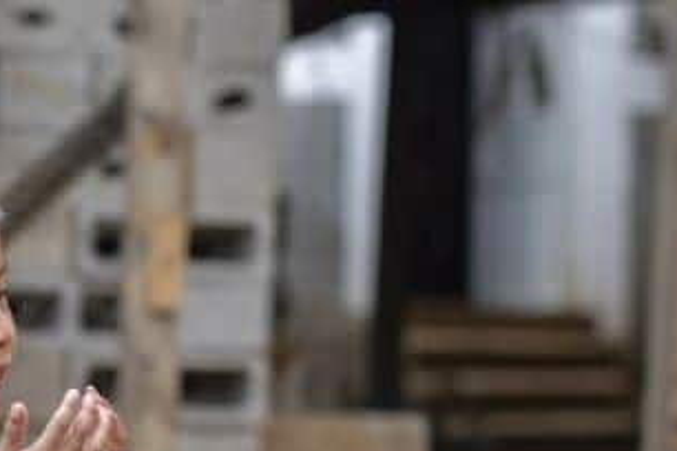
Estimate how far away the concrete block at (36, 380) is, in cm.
1071.9
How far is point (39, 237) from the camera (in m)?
10.773
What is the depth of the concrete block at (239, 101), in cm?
1091.4
